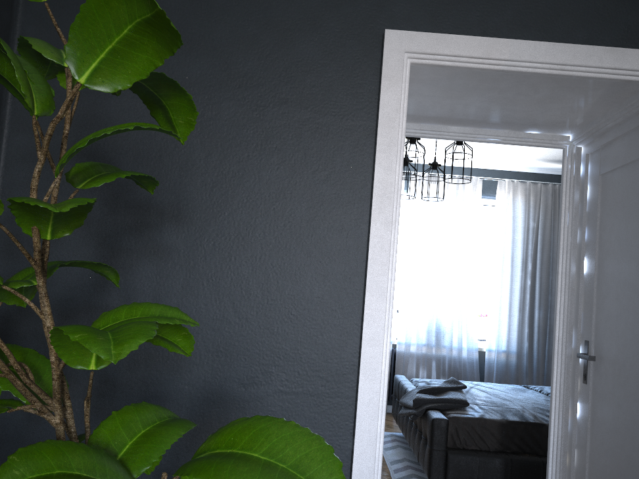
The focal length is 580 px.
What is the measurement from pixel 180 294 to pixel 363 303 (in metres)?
0.66

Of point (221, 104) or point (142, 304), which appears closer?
point (142, 304)

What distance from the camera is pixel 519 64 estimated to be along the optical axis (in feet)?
7.02

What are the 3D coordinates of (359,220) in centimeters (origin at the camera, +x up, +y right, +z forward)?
(7, 15, 211)

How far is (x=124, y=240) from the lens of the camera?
6.93ft

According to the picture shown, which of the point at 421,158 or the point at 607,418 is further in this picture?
the point at 421,158

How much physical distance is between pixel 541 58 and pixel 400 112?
554mm

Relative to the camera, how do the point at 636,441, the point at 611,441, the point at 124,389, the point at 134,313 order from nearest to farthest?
the point at 134,313, the point at 124,389, the point at 636,441, the point at 611,441

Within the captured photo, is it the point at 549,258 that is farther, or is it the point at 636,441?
the point at 549,258

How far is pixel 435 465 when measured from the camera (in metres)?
3.70

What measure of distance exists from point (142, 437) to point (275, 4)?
169 centimetres

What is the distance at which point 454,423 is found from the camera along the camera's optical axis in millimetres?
3836

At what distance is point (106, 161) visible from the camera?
2.14 meters

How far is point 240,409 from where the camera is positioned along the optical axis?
2050 mm

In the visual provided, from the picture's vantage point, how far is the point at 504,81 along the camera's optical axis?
95.1 inches

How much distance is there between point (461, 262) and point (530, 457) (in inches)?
121

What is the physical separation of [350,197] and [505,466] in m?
2.50

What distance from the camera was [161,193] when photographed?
6.97 ft

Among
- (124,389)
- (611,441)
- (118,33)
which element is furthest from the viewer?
(611,441)

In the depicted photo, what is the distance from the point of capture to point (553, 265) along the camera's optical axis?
21.7 ft

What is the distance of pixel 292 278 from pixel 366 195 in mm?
403

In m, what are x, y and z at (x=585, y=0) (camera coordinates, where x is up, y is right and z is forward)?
(0.89, 0.99, 2.19)

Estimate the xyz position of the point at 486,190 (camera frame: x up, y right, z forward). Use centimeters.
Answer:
(58, 200, 695)
